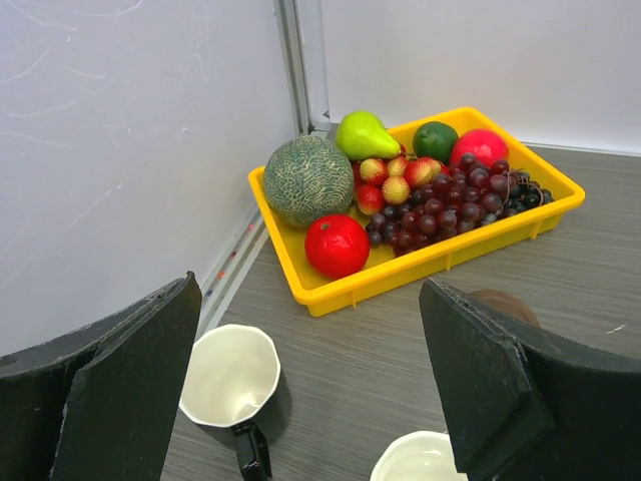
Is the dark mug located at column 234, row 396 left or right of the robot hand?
Left.
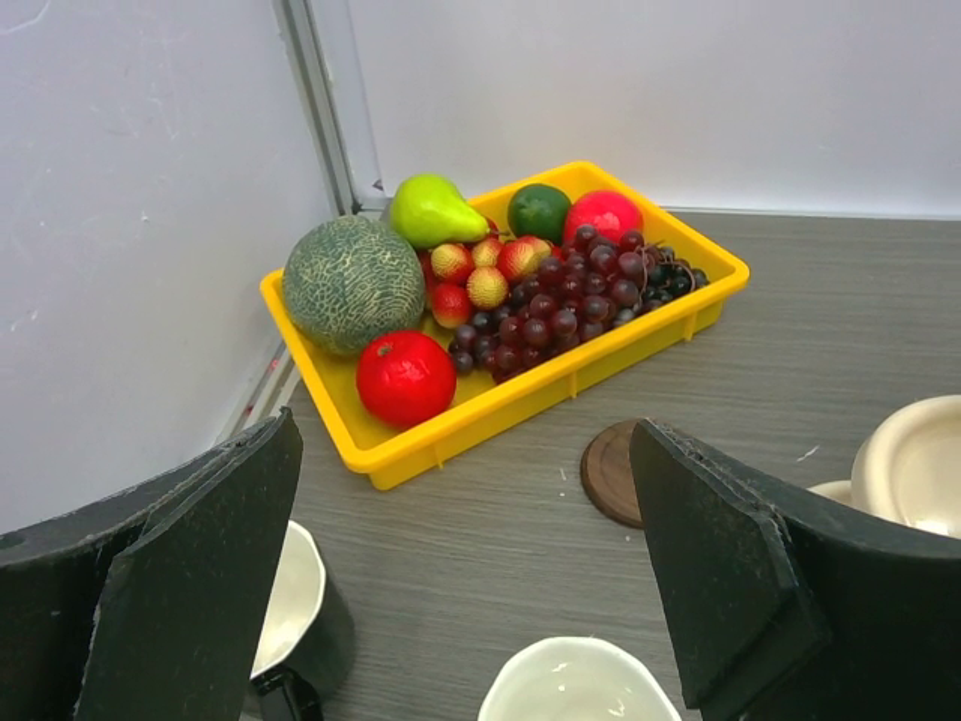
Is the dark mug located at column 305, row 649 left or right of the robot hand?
Left.
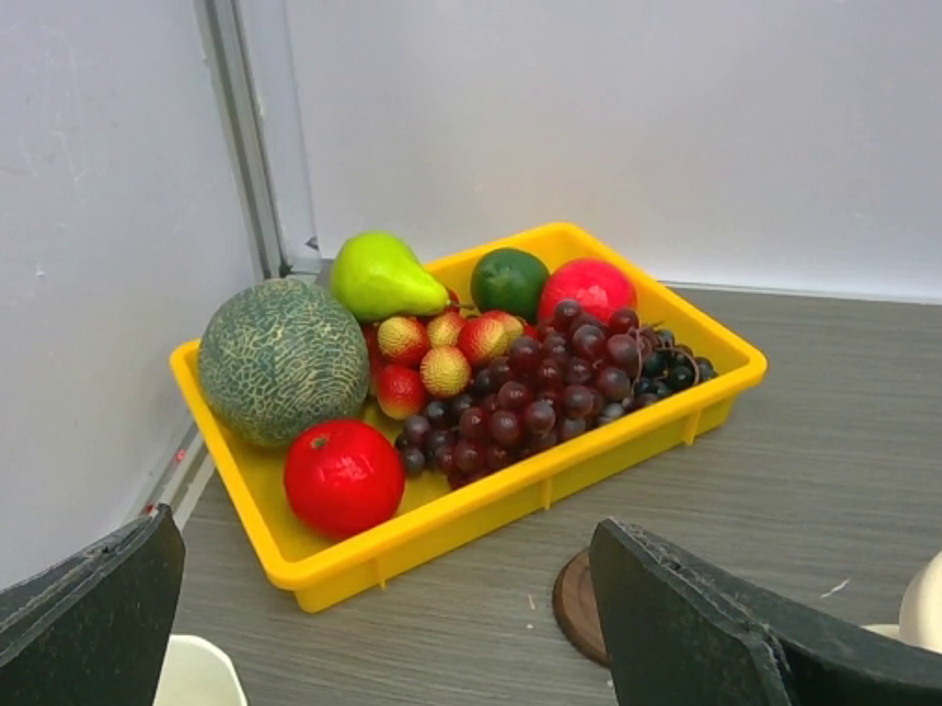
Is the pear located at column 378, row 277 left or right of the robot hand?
Left.
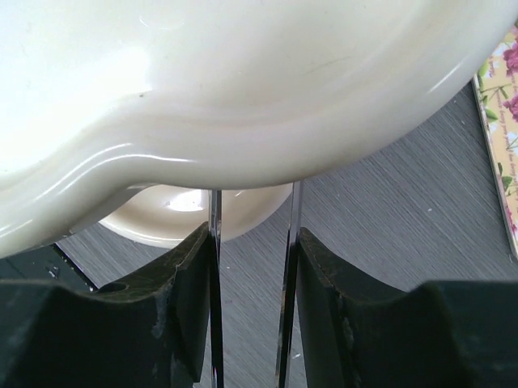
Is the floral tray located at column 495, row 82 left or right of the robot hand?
Right.
